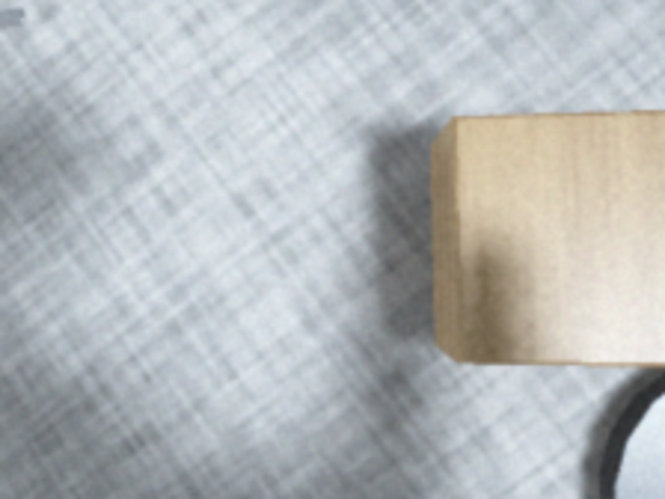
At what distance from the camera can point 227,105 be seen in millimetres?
188

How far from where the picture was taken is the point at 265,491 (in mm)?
186

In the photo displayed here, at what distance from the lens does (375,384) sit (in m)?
0.187

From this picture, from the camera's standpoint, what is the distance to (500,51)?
0.188 m

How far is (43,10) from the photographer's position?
18.9 centimetres
